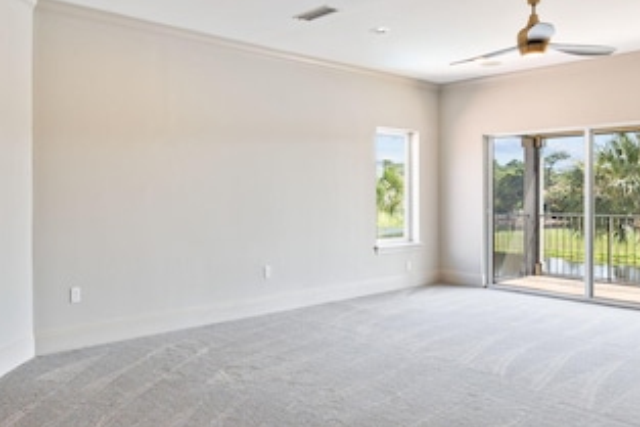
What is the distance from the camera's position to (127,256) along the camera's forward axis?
16.2ft

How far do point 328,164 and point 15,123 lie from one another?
143 inches

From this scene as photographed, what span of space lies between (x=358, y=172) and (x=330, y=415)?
4166 millimetres

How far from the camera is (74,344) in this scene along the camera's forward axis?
4579mm

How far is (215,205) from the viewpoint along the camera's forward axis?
5653 mm

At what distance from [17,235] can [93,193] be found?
78 cm

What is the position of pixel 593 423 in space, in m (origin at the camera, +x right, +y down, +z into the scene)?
(1.52, 1.19, 3.54)

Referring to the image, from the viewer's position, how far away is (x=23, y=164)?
4.16 m

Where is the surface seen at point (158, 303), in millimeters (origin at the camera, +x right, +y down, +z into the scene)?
(-1490, 815, 5188)

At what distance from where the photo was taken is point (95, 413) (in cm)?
332

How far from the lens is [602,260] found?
7649 millimetres

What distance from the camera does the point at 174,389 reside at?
378 cm

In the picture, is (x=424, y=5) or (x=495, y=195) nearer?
(x=424, y=5)

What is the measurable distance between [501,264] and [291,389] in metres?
5.04

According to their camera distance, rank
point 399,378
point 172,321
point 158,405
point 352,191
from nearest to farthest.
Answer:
point 158,405 < point 399,378 < point 172,321 < point 352,191

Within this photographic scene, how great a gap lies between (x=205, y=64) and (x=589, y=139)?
15.2ft

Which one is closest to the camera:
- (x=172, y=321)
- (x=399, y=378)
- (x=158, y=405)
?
(x=158, y=405)

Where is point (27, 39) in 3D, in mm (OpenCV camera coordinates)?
(-2251, -1334, 4220)

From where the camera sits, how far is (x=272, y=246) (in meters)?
6.21

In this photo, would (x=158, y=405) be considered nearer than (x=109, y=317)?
Yes

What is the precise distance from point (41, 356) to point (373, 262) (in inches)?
165

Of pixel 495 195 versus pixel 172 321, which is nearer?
pixel 172 321

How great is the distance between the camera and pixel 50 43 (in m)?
4.42
